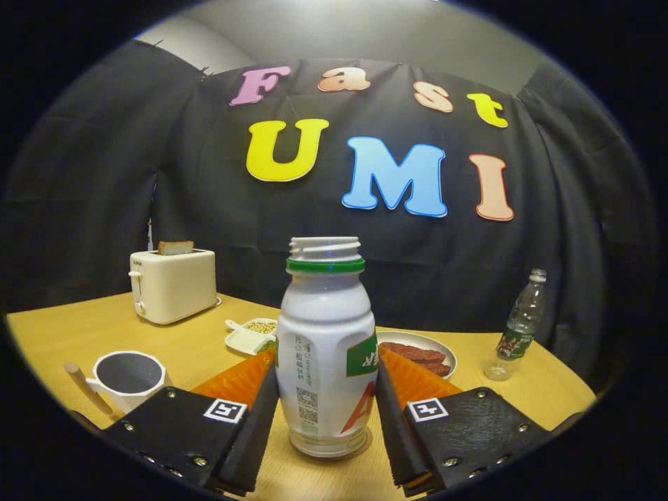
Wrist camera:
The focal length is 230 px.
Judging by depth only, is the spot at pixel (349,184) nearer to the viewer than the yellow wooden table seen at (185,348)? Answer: no
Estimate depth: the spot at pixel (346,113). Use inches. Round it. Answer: It's about 27 in away.
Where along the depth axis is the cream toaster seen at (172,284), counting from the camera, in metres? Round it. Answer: Maybe 0.37 m.
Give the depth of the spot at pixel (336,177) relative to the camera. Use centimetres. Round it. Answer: Roughly 68 cm.
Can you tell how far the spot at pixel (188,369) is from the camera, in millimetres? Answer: Somewhere near 231 mm.
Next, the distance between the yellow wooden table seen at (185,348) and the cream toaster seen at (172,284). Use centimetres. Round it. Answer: About 16 cm.
